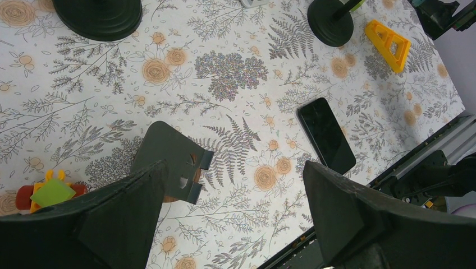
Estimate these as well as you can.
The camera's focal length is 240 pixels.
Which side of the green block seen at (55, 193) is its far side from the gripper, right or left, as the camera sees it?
left
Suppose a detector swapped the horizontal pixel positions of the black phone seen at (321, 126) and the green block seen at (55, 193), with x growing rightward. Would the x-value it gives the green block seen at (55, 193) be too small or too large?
too large
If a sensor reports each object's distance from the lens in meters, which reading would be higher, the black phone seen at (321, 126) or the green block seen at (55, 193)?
the black phone
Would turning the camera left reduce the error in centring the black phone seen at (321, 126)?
no
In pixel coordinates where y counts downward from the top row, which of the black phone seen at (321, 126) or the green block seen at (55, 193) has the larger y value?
the green block
